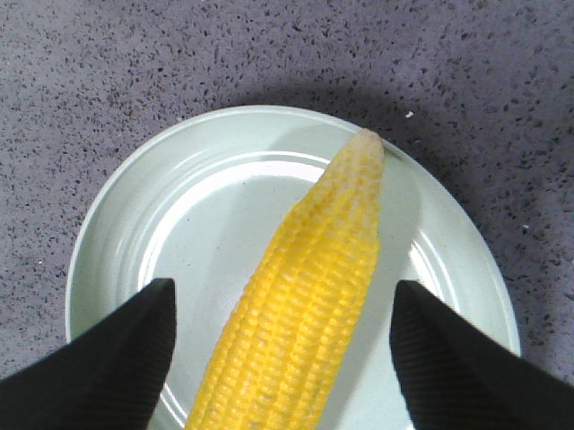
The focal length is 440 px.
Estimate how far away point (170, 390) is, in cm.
21.6
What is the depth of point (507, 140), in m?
0.173
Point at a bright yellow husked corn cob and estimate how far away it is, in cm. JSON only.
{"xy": [273, 365], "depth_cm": 15.4}
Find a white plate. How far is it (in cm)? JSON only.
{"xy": [190, 210], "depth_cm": 20.8}
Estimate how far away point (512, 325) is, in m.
0.152
